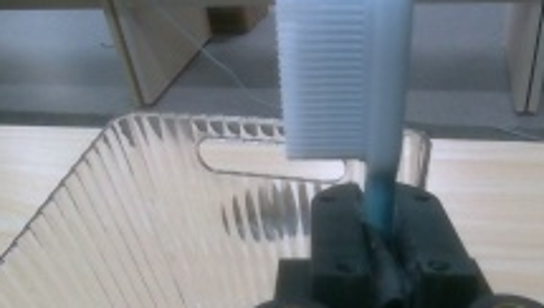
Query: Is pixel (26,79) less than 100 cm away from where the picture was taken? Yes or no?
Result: No
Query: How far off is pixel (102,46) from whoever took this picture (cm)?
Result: ~238.4 cm
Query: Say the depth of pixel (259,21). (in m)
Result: ~2.397 m
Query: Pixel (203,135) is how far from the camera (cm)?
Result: ~19.6 cm
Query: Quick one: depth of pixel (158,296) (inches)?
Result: ~8.7 in
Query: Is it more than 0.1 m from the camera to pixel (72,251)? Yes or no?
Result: Yes
